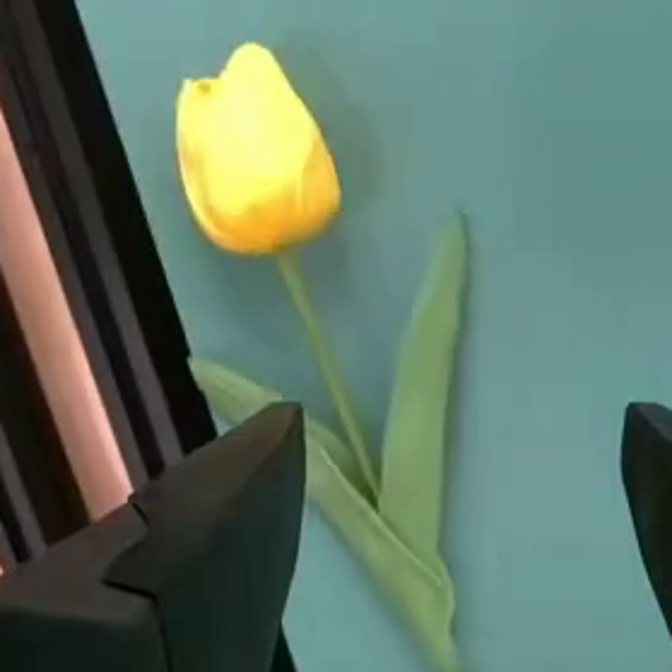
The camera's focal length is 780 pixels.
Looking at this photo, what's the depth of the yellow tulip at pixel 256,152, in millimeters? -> 197 mm
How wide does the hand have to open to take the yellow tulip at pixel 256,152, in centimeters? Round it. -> 4 cm
